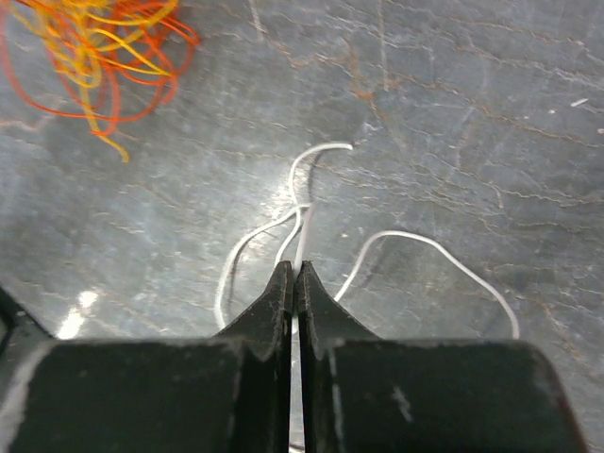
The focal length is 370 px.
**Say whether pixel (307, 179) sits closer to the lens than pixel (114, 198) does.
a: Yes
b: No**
a: Yes

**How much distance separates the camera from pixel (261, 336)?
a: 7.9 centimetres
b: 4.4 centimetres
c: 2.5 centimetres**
a: 7.9 centimetres

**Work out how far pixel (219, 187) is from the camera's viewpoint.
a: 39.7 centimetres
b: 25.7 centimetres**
b: 25.7 centimetres

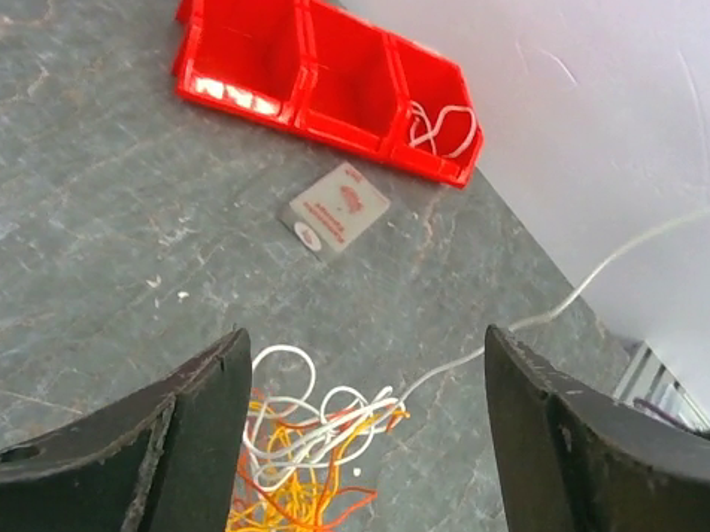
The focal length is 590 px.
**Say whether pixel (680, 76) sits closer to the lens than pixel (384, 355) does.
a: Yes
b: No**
b: No

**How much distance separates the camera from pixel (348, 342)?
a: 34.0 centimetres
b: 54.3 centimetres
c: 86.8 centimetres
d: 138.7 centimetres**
b: 54.3 centimetres

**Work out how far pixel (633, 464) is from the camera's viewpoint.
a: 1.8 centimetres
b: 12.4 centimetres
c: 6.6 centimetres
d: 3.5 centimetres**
c: 6.6 centimetres

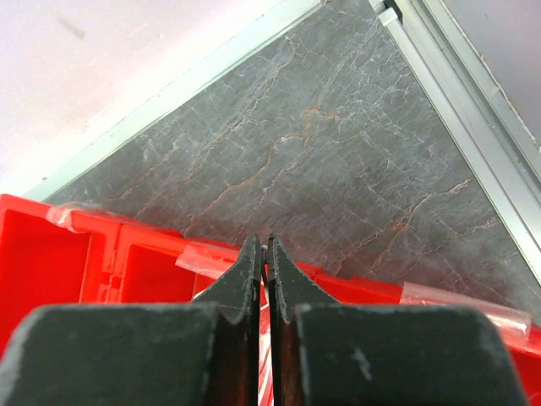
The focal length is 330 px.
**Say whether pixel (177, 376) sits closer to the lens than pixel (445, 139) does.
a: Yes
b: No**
a: Yes

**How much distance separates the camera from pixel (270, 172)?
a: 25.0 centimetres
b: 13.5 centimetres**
a: 25.0 centimetres

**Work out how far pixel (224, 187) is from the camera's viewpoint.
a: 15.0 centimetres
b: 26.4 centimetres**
b: 26.4 centimetres

